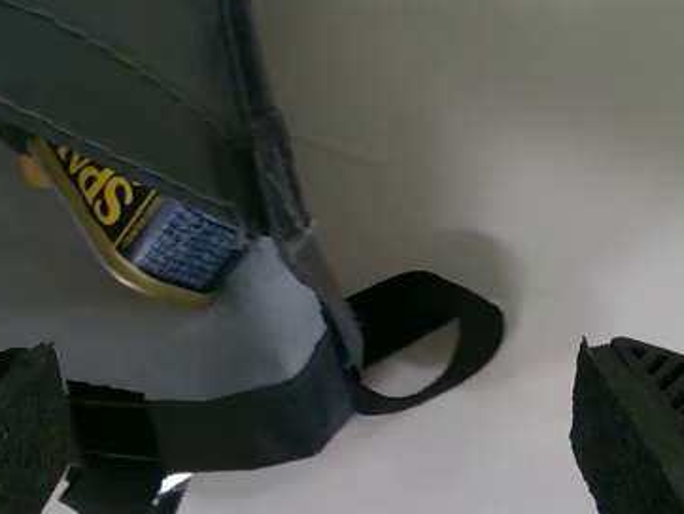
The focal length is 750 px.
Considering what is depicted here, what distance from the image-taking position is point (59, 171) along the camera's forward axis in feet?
0.955

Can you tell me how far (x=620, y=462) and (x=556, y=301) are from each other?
140 millimetres

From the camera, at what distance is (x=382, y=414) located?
9.87 inches

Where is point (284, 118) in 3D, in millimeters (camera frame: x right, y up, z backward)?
(-23, 55, -303)

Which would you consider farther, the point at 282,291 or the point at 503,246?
the point at 282,291

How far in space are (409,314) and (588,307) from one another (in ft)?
0.195

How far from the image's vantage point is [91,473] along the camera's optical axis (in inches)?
9.20

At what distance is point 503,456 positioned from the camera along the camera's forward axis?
0.756 feet

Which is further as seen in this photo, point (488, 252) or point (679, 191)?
point (488, 252)

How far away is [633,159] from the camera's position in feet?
0.734

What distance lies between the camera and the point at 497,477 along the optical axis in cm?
23.0

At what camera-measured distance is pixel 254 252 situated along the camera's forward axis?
11.53 inches

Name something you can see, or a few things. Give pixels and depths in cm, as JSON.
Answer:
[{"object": "SPAM tin", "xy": [148, 233], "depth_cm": 26.4}]

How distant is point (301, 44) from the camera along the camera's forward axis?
305mm

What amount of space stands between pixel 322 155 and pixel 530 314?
4.11 inches

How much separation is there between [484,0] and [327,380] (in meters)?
0.141

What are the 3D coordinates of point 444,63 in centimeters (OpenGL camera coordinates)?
(3.7, 6.8, -26.6)

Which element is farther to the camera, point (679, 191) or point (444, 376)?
point (444, 376)
